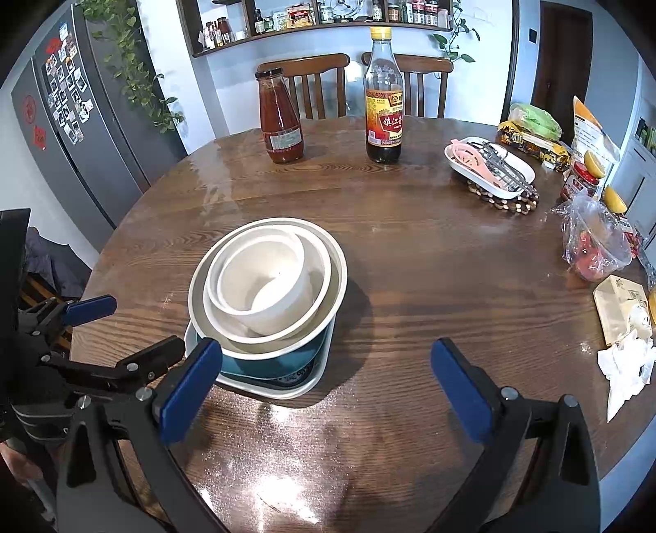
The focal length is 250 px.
Q: Depth-wise, the dark vinegar bottle at (384,99) or pixel (256,250): which comes first?
A: pixel (256,250)
Q: Given the wide cream plate at (340,271) and the red sauce bottle at (281,117), return the one closer to the camera.
A: the wide cream plate
Q: Please tell me the depth of the grey square plate at (286,391) as seen from the camera. In m, please.
A: 0.184 meters
Q: Which lies at the greater depth: pixel (292,436) or the small cream bowl at (267,283)?
A: the small cream bowl at (267,283)
